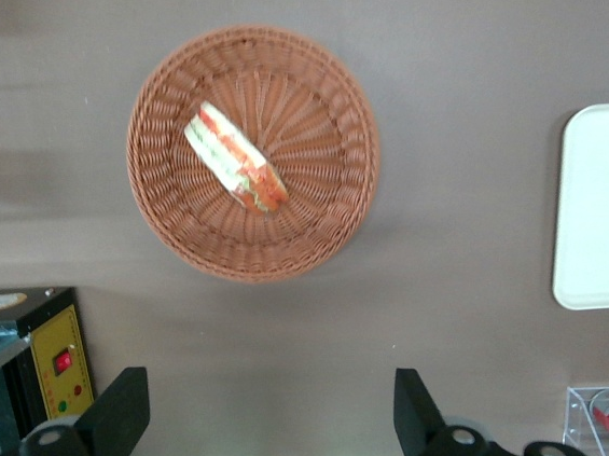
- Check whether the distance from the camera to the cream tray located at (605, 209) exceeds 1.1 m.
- No.
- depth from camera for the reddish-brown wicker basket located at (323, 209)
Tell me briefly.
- Around 0.534 m.
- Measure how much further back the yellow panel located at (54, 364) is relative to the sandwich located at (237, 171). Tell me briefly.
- Roughly 0.115 m.
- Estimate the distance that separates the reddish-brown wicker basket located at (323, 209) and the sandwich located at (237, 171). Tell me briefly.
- About 0.149 m apart.
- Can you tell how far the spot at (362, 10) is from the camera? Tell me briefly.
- It's 0.501 m away.
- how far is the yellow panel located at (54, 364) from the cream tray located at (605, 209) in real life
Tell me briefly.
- Just about 0.743 m.
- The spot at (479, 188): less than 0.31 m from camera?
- No.
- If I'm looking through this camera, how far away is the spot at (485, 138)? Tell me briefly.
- Depth: 0.526 m.
